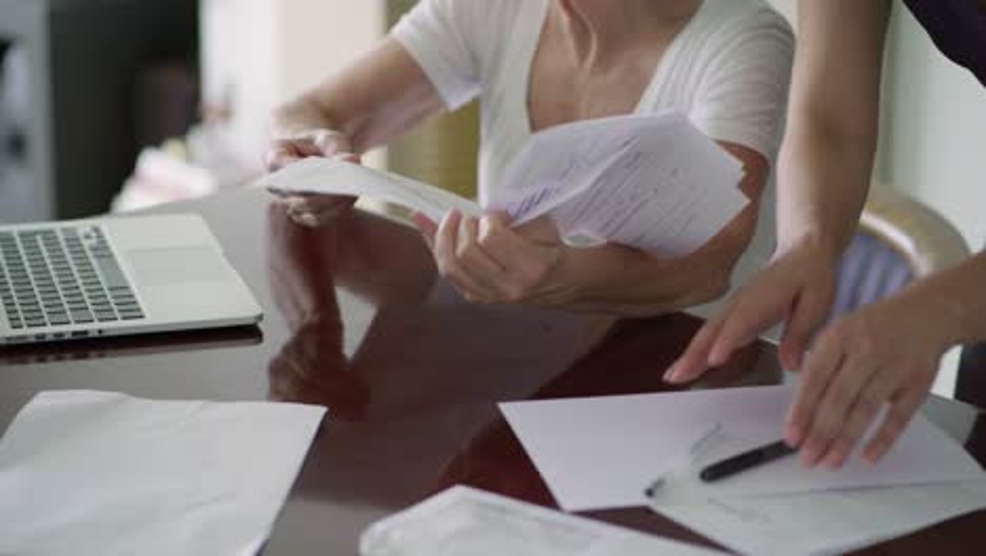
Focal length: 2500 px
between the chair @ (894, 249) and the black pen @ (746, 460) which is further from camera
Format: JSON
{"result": "chair"}

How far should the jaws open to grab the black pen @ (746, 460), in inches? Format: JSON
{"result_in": 0.5}

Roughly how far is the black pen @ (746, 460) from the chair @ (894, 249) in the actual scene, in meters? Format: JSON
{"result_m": 0.665}

